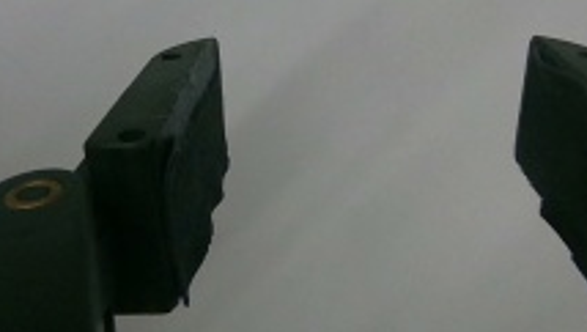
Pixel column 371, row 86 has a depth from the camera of 198 mm.
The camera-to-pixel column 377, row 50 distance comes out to 199 mm.
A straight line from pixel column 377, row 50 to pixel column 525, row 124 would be 102 mm long.
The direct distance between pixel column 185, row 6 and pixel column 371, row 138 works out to 77 mm.
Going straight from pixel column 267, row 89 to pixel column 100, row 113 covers 56 mm.
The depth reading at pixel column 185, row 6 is 200 mm.
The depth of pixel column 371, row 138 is 197 mm.
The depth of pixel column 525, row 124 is 103 mm.
